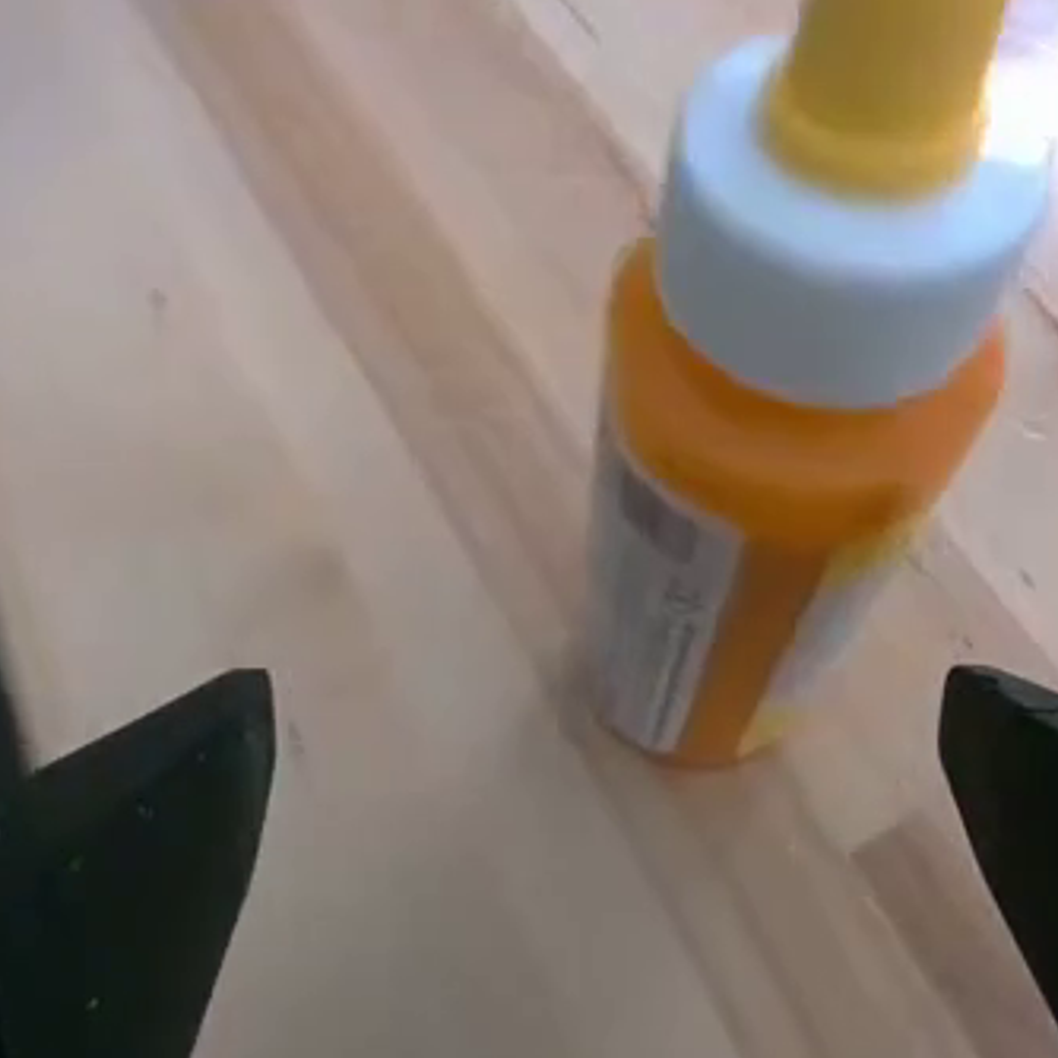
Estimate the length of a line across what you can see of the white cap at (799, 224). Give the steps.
Real span: about 2.5 cm
Endpoints: (666, 182), (1001, 289)
Apparent span = sqrt((1001 - 666)^2 + (289 - 182)^2) = 352 px
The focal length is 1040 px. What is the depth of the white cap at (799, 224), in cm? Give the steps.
Distance from the camera = focal length * real span / apparent span = 1040 * 2.5 / 352 = 7.4 cm
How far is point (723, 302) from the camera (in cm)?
7.5
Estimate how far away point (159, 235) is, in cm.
20.1
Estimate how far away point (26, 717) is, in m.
0.155
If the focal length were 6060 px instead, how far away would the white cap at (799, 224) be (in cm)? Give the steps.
Distance from the camera = focal length * real span / apparent span = 6060 * 2.5 / 352 = 43.0 cm
